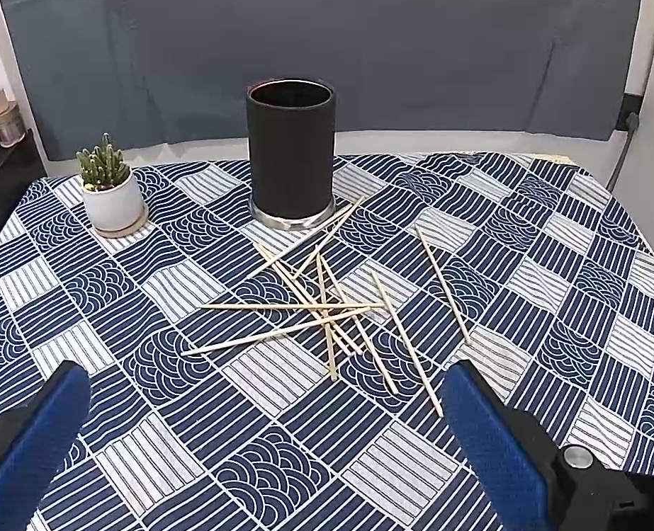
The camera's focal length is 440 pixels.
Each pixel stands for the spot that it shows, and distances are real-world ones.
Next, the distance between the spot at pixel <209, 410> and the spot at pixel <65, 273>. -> 0.269 m
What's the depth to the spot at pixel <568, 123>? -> 0.769 m
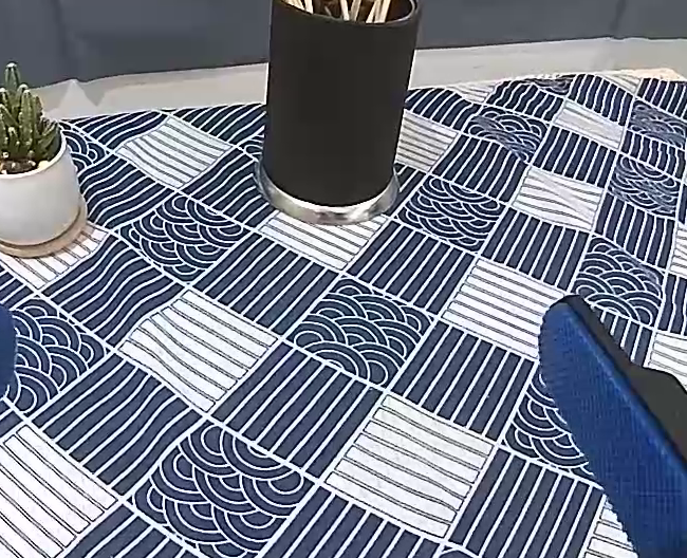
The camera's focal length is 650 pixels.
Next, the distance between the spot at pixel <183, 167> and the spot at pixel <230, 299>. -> 0.151 m
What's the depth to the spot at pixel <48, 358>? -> 0.375 m
